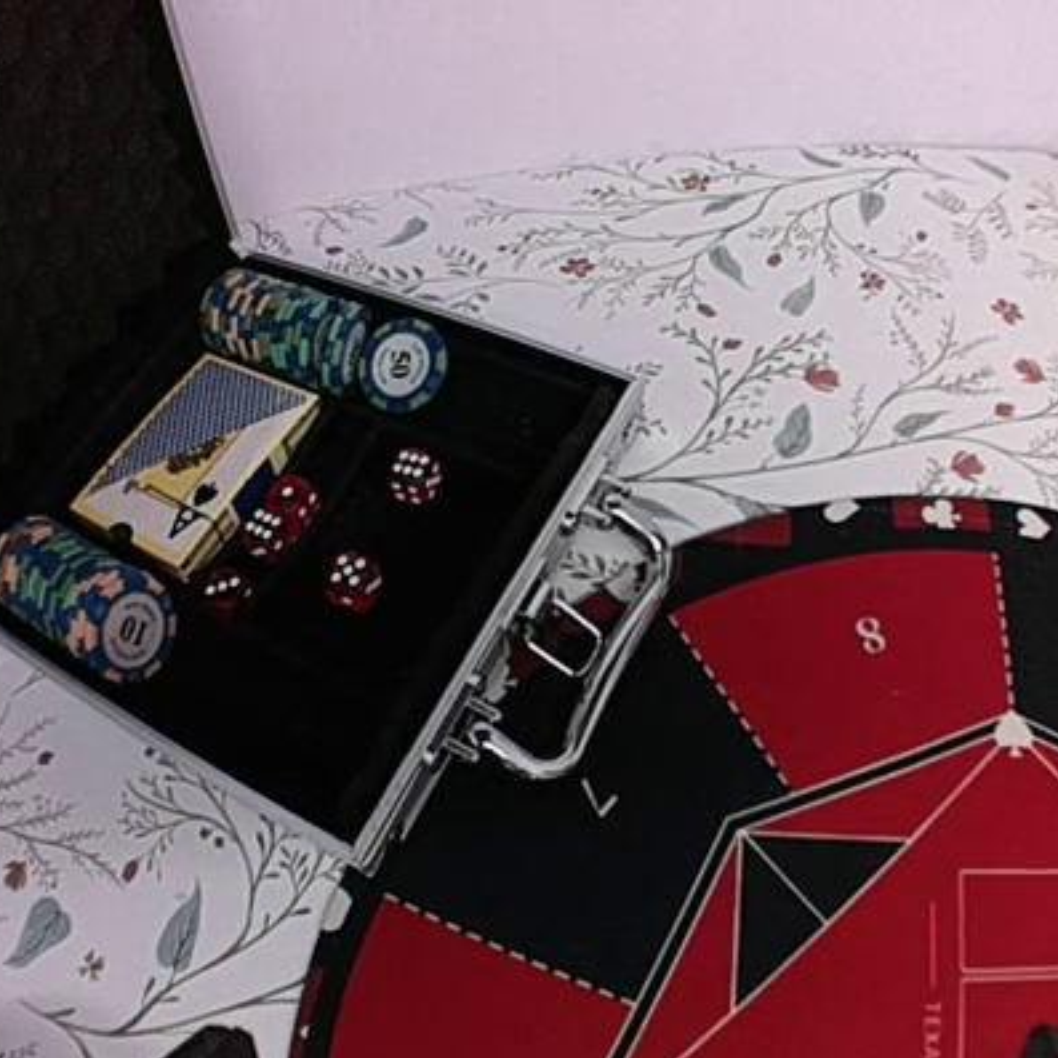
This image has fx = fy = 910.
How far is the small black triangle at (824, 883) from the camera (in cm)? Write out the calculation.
True size ≈ 2.4 cm
Opposite edges: (823, 912), (826, 840)
Apparent size = √((826 − 823)² + (912 − 840)²) = 72 px
Depth = focal length × true size ÷ apparent size = 910 × 2.4 ÷ 72 = 30.3 cm
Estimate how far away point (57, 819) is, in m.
0.29
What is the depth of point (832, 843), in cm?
29.2
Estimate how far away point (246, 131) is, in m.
0.38
